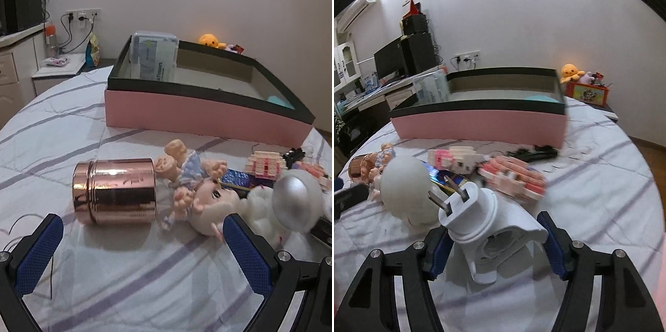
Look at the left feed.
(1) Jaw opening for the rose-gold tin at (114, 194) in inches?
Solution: 1.9
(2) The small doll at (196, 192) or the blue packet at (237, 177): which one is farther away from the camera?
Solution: blue packet
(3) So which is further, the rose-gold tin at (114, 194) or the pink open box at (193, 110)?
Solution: pink open box
